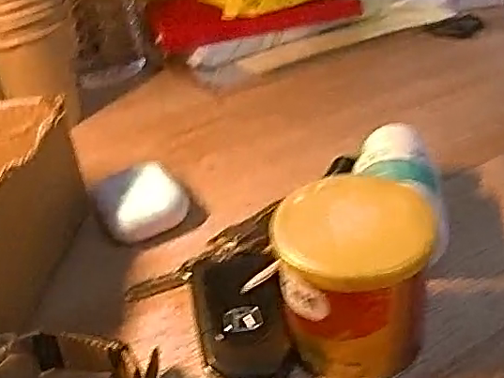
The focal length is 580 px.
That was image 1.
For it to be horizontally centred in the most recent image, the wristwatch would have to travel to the right.
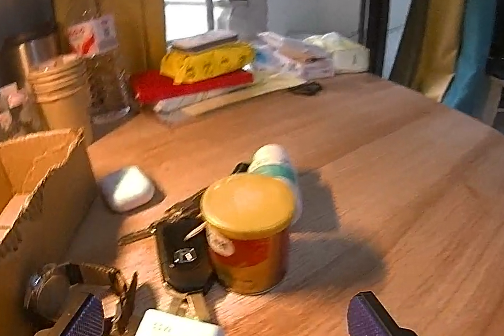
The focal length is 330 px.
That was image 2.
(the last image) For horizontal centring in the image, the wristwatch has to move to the right.
